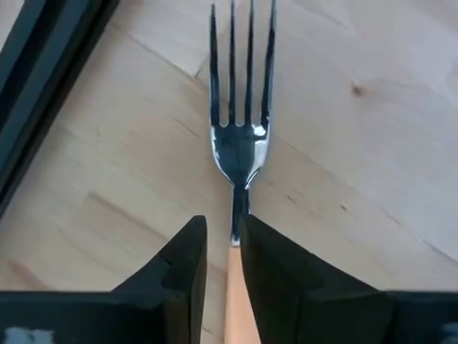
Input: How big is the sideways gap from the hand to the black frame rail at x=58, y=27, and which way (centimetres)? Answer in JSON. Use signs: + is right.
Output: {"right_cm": -5.5}
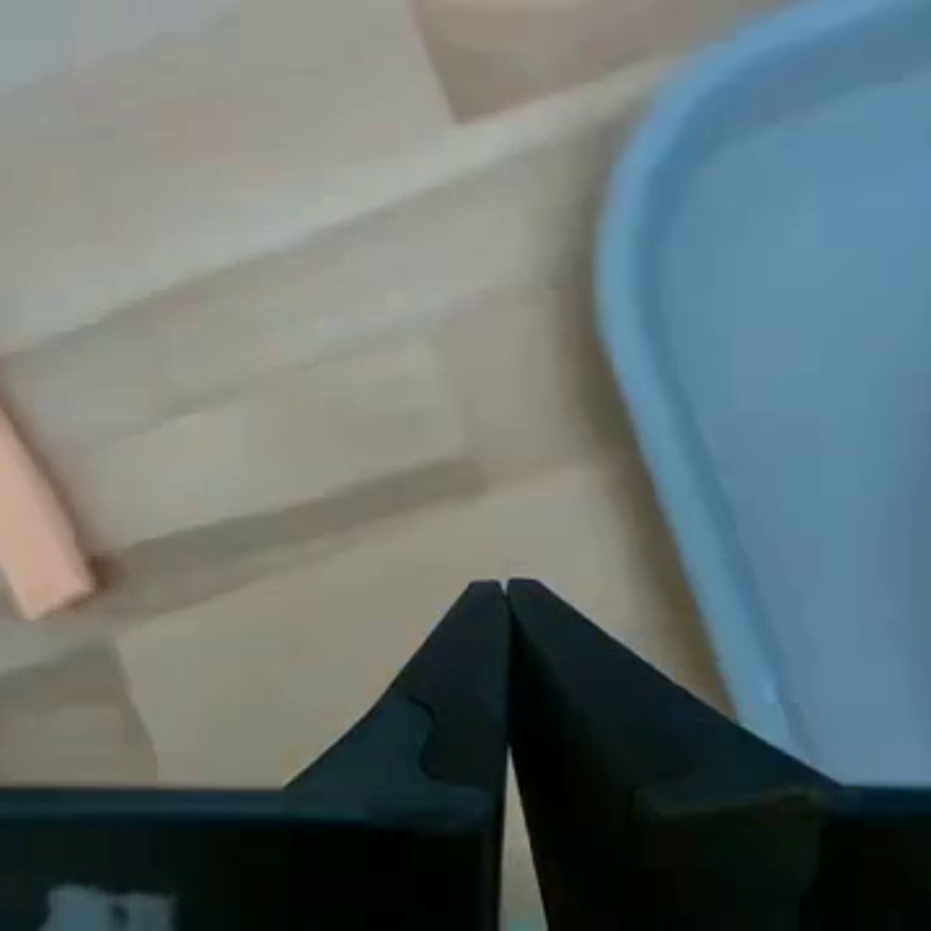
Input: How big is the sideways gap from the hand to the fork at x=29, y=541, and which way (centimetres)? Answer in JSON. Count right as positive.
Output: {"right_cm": -10.5}
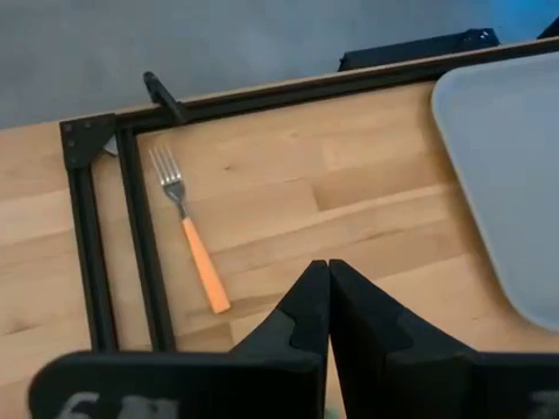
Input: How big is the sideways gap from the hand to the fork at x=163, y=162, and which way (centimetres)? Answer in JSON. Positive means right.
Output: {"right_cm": -15.7}
